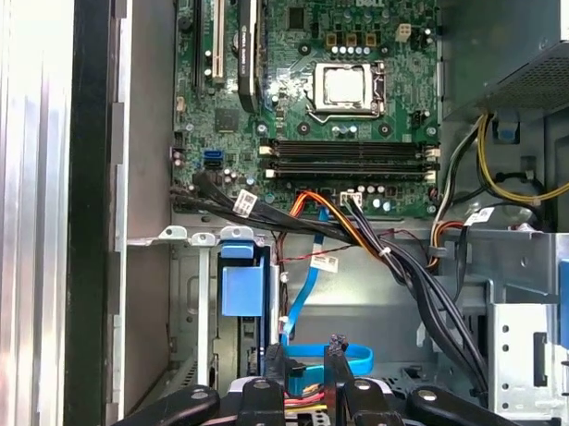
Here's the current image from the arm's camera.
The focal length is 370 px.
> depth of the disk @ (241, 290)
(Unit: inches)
7.7
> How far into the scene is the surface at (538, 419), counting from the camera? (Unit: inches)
7.5
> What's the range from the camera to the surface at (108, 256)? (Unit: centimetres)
18.2
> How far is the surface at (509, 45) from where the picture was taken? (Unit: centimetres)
24.8
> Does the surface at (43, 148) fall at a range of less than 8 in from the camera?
No.
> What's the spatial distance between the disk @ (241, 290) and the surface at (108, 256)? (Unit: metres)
0.069
